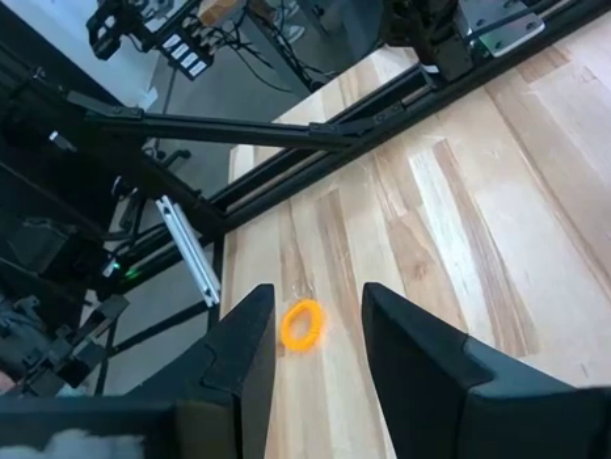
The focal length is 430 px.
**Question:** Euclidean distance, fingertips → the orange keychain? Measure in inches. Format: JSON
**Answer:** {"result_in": 13.1}

